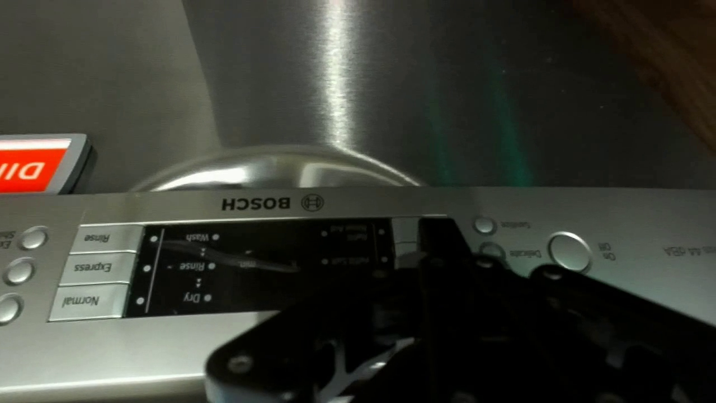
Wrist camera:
Q1. Suppose a light puff of air blows the rectangular button at pixel (x=83, y=303) slightly toward the camera's left. Do the rectangular button at pixel (x=83, y=303) and the glossy black display strip at pixel (x=269, y=261) end up closer together or further apart?
A1. further apart

Q2. Starting at the glossy black display strip at pixel (x=269, y=261) in the picture, which horizontal direction leads away from the rectangular button at pixel (x=83, y=303), right or left?
A2. right

Q3. Which item needs only a narrow doorway for the arm to carry it through, the rectangular button at pixel (x=83, y=303) or the glossy black display strip at pixel (x=269, y=261)?
A3. the rectangular button

